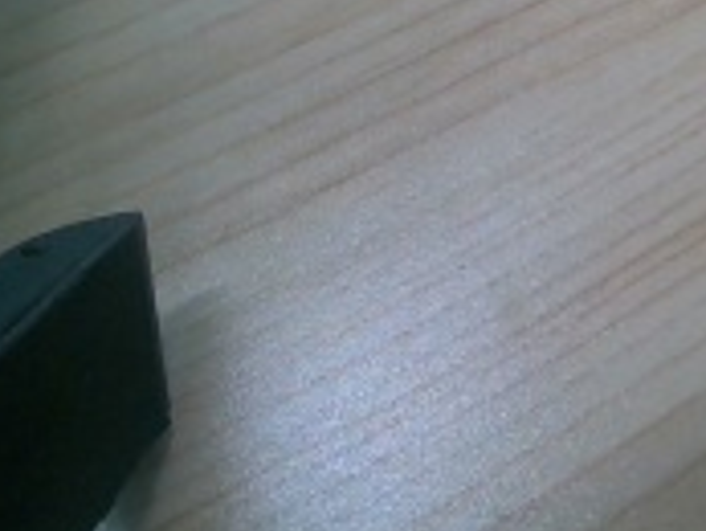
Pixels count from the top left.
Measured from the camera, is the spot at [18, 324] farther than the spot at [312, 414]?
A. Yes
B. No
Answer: B.
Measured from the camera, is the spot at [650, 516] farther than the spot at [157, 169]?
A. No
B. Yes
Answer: A.
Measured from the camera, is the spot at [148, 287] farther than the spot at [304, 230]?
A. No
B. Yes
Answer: A.
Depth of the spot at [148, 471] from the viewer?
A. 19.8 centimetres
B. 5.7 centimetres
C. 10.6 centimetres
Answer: C.
